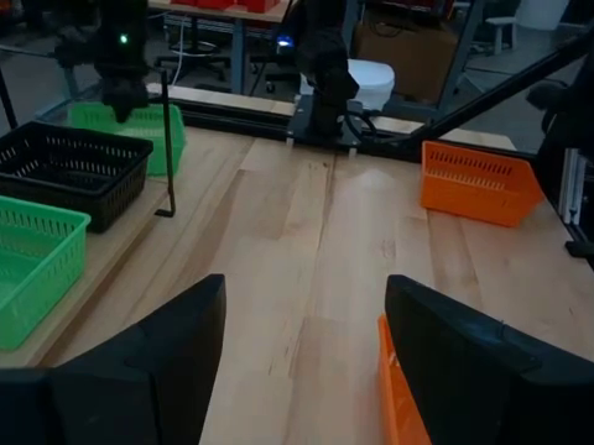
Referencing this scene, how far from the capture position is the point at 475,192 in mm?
545

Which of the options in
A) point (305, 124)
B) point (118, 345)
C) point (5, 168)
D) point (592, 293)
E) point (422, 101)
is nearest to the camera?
point (118, 345)

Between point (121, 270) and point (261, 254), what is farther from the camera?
point (261, 254)

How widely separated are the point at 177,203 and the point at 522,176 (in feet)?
1.616

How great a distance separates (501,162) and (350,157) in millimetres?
226

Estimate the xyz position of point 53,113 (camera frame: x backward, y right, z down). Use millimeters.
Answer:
(-2557, -1613, -726)

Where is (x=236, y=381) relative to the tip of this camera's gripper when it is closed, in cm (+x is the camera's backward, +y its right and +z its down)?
(-21.8, -5.4, 11.2)

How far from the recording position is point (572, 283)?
1.584ft

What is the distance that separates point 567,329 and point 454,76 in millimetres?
2030

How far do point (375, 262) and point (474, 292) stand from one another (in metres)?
0.111

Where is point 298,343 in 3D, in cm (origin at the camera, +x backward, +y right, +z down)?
(-36.7, 0.1, 11.1)

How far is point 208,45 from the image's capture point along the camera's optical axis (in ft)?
11.485

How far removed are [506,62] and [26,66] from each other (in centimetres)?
404.7

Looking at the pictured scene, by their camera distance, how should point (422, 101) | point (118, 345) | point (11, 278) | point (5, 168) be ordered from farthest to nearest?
1. point (422, 101)
2. point (5, 168)
3. point (11, 278)
4. point (118, 345)

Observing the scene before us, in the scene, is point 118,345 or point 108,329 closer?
point 118,345

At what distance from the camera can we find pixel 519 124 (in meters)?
3.264

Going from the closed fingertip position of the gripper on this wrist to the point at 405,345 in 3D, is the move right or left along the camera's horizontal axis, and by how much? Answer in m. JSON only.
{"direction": "right", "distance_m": 0.021}

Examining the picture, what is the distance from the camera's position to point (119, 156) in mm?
449

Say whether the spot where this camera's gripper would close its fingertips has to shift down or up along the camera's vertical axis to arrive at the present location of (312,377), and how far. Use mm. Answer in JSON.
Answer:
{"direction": "down", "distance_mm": 112}

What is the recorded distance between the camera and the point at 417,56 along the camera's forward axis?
2211mm

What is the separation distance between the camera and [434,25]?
2.324m

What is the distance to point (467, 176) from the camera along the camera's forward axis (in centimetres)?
63.5

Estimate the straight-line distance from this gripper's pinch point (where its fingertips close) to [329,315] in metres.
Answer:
0.299

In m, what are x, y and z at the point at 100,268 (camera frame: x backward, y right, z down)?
(-0.350, -0.177, 0.042)

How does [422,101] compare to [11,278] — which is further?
[422,101]

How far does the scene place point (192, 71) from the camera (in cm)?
344.6

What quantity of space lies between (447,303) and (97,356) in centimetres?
7.0
